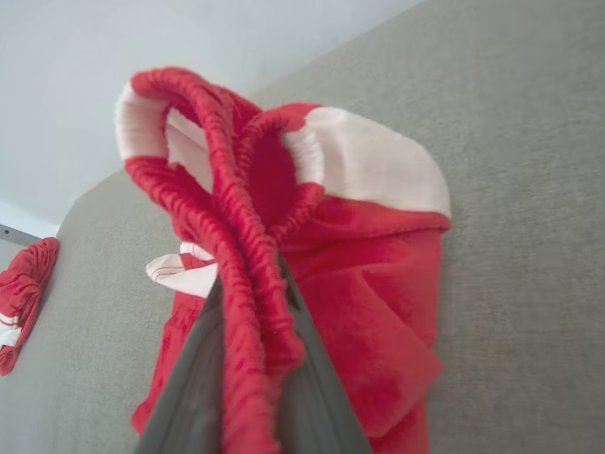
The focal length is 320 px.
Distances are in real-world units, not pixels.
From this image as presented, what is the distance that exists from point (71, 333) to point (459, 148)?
0.436 metres

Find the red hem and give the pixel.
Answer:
[239,268]

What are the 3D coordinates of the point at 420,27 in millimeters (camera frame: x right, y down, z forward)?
(87, -149, 259)

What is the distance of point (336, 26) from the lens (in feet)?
1.459

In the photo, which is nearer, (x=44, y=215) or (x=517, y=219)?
(x=517, y=219)

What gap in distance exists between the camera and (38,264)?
464mm

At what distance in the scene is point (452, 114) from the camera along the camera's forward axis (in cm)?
20.3

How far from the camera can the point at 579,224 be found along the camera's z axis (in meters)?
0.146

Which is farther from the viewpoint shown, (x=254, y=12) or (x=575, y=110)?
(x=254, y=12)

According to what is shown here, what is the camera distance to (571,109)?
169mm

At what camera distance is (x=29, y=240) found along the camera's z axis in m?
1.001

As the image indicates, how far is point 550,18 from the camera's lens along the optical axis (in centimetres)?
20.0

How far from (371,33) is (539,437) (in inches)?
11.86

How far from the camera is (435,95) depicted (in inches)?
8.51

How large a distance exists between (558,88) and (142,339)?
1.096 feet

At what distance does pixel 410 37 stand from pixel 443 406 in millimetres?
252

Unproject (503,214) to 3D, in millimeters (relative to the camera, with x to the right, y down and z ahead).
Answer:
(95, -6, 163)

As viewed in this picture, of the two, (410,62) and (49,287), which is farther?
(49,287)
